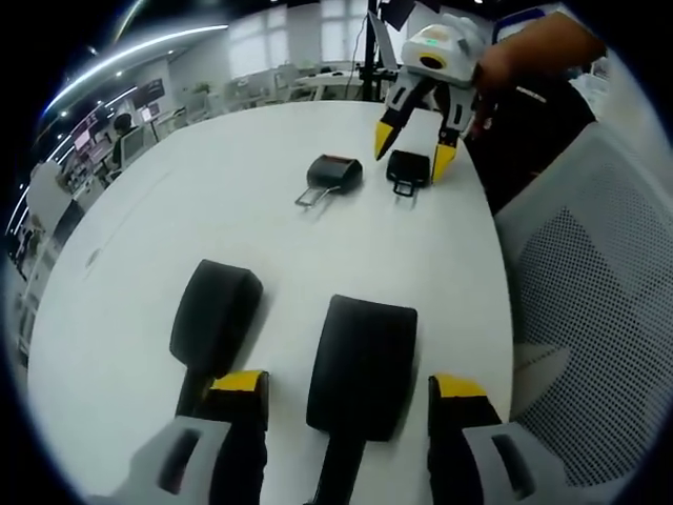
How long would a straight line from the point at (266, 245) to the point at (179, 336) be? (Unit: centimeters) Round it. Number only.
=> 11
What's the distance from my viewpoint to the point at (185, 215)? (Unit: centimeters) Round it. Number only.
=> 22
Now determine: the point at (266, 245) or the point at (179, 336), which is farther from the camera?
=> point at (266, 245)
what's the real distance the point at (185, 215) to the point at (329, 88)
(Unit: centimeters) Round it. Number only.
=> 285
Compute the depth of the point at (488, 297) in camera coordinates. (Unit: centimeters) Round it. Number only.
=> 15
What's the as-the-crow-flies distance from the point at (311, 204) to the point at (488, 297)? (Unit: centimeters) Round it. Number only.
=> 18
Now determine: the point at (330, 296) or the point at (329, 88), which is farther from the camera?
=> point at (329, 88)
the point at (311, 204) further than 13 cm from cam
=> yes
